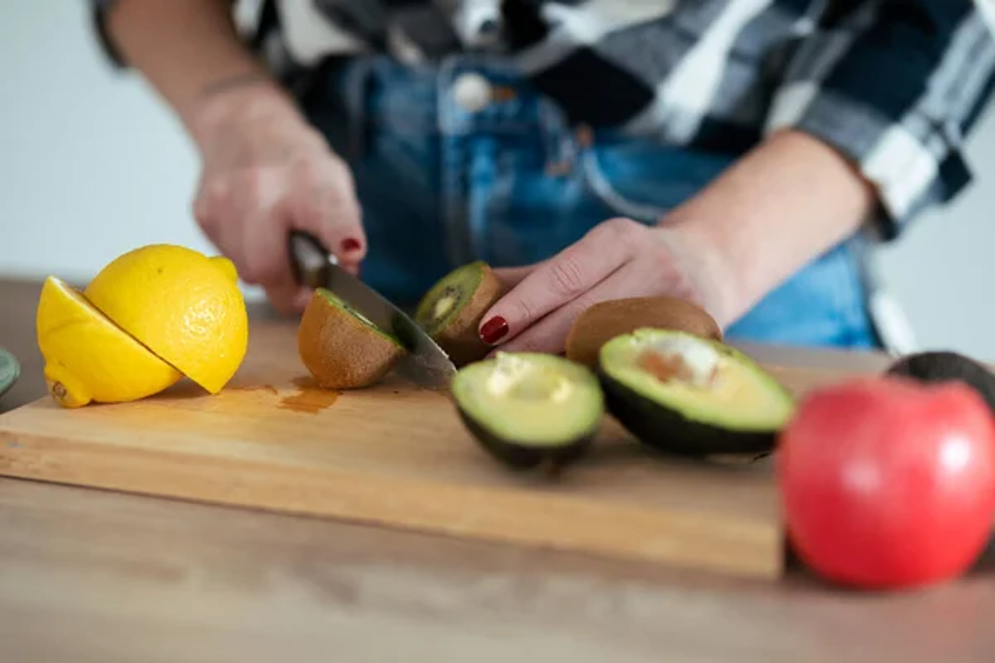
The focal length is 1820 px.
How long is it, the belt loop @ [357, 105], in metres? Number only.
0.06
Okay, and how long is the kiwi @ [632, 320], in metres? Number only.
0.06
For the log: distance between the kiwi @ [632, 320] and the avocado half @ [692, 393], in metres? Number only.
0.08
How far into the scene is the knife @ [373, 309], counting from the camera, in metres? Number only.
0.88
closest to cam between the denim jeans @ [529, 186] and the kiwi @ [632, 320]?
kiwi
